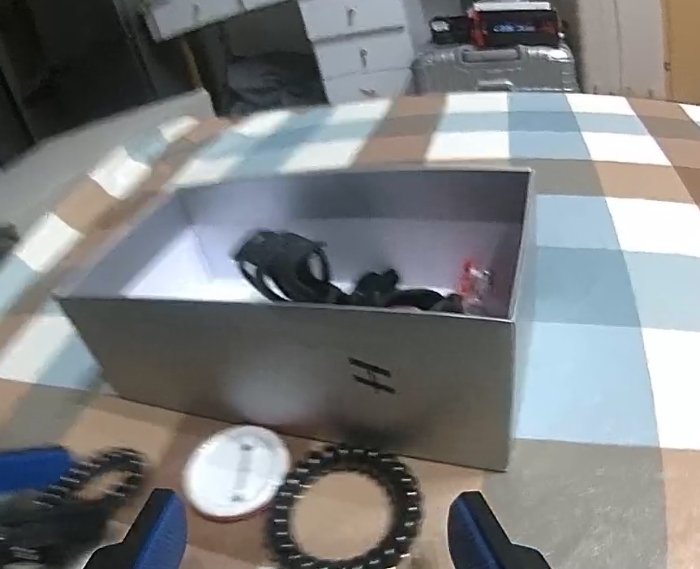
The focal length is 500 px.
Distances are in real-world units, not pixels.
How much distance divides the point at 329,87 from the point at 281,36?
20.62 inches

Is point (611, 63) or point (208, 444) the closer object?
point (208, 444)

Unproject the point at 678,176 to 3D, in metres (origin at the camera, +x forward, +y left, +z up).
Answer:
(0.299, -0.235, 0.088)

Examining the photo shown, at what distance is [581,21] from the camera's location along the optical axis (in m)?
1.27

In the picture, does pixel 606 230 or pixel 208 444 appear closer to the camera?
pixel 208 444

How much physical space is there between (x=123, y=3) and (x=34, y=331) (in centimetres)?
188.7

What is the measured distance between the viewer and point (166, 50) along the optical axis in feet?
6.05

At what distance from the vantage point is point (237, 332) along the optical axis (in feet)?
0.52

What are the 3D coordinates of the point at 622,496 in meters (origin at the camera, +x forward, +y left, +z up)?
(0.134, -0.090, -0.064)

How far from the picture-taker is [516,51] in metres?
1.23

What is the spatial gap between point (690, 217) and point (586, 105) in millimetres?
235

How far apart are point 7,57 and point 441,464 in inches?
108.38

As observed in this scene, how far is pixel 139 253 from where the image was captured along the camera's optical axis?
235 millimetres

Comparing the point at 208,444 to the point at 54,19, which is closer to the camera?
the point at 208,444

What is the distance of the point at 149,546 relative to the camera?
0.08 meters

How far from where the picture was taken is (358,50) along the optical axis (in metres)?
1.59

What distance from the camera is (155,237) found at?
245 millimetres

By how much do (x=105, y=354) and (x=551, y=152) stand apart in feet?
1.09

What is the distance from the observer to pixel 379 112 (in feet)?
1.70

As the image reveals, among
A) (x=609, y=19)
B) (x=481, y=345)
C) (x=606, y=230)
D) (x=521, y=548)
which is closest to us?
(x=521, y=548)

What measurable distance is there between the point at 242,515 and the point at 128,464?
0.06 metres

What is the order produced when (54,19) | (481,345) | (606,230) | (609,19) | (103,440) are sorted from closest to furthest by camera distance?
(481,345) < (103,440) < (606,230) < (609,19) < (54,19)

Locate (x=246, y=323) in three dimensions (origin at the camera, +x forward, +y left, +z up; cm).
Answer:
(15.3, 3.2, -1.2)
